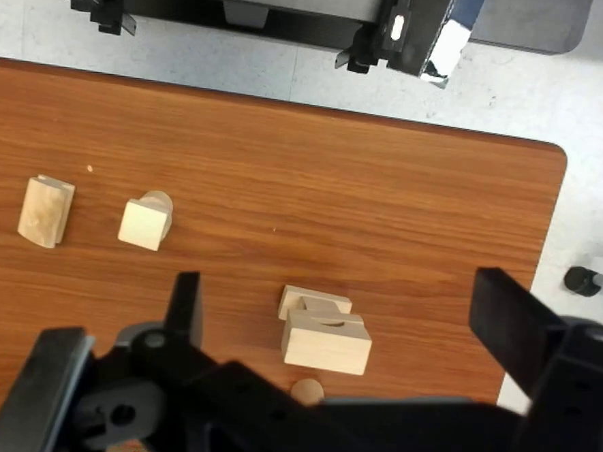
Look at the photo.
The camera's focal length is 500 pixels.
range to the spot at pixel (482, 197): 46.3 centimetres
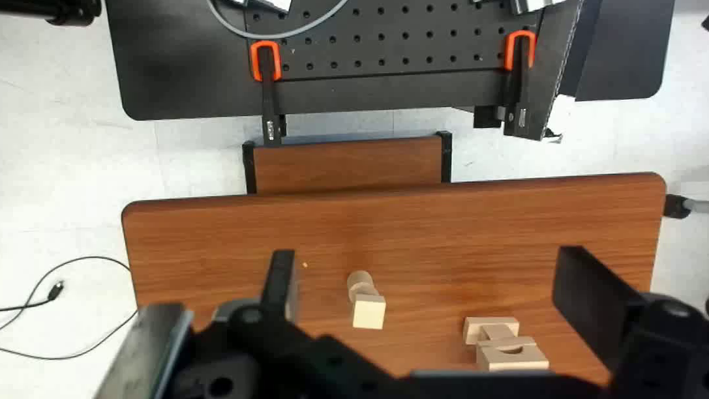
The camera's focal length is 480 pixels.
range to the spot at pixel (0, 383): 130.3 centimetres
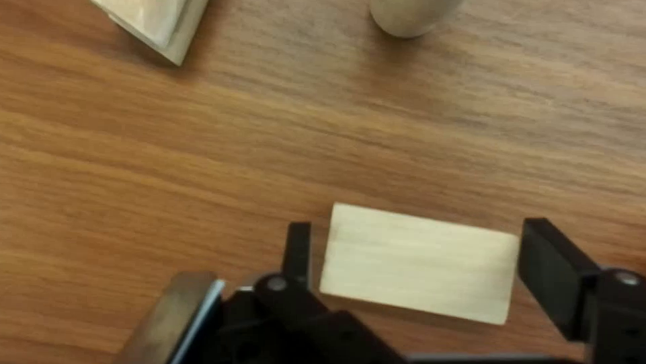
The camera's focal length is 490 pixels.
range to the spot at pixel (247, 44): 20.1 centimetres
